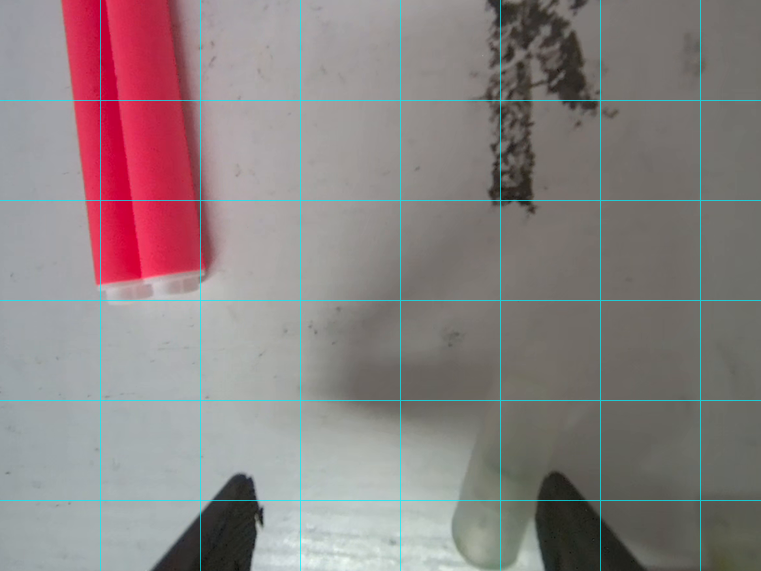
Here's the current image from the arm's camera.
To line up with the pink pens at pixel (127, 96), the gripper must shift left.
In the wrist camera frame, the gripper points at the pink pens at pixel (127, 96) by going up.
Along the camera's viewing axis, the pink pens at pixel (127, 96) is 11.4 cm out.
